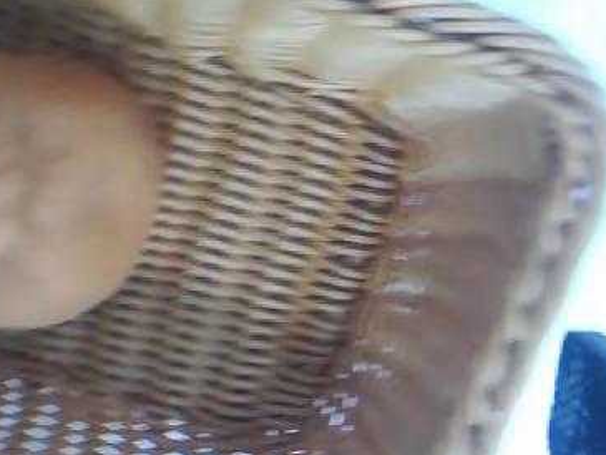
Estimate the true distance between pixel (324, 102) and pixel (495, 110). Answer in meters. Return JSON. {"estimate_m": 0.070}
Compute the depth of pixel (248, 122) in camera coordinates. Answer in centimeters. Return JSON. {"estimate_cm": 28.4}
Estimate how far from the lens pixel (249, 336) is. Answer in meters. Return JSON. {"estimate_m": 0.298}
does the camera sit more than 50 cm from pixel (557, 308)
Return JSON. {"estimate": false}
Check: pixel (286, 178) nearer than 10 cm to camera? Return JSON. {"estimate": false}
